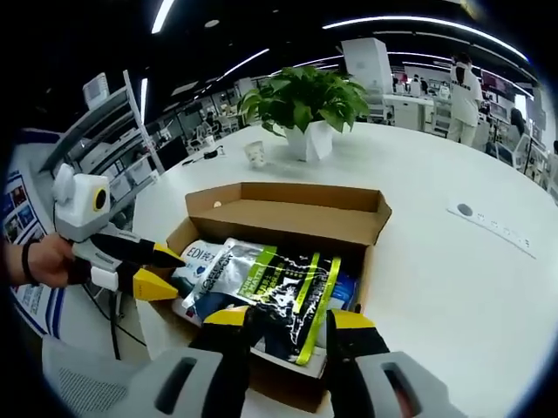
the depth at point <227, 319>, in centimetres? No need to be exact.
Roughly 8 centimeters.
Distance from camera to point <343, 239>: does it exceed 9 centimeters? (Y/N)
Y.
Would you say point <396, 342> or point <418, 229> is farther from the camera?
Point <418, 229>.
Depth order question: does point <394, 150> come after point <393, 226> going away from the camera? (Y/N)
Y.
